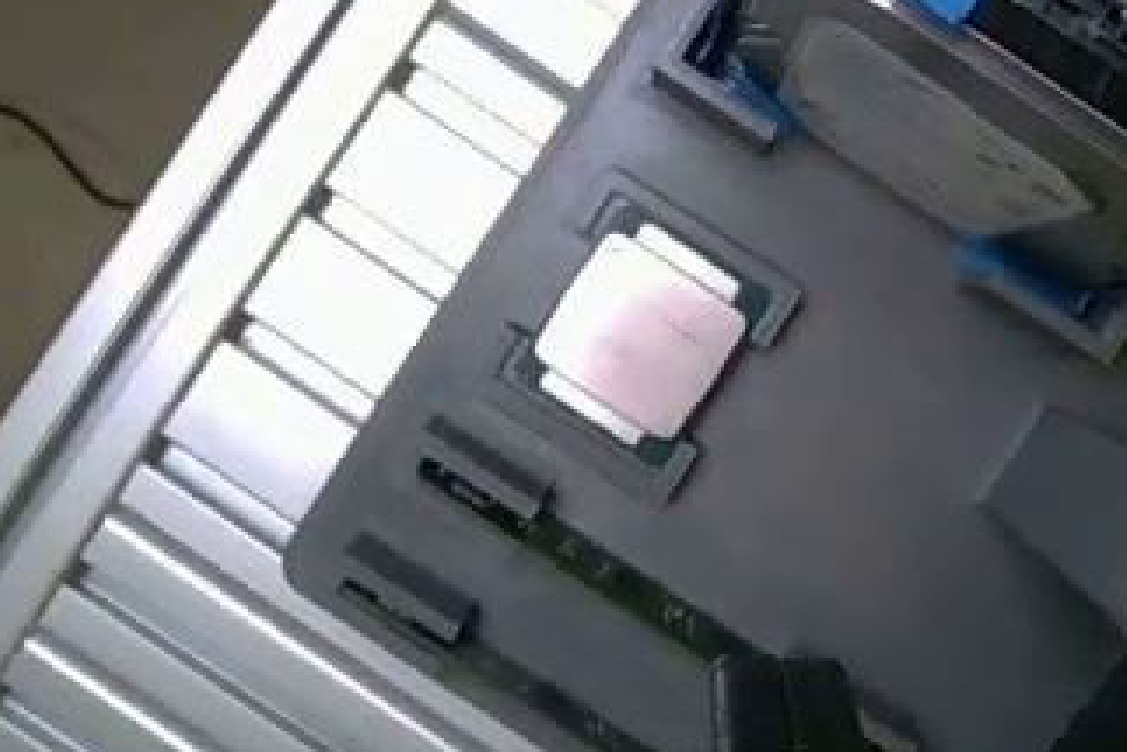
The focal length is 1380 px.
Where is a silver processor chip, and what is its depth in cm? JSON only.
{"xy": [649, 334], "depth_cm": 34.0}
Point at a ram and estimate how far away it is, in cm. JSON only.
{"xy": [554, 557], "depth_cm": 33.8}
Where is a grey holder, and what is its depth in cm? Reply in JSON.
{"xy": [911, 400], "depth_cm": 35.3}
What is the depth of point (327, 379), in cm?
36.6
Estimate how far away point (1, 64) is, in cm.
121.7
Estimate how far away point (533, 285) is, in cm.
35.3
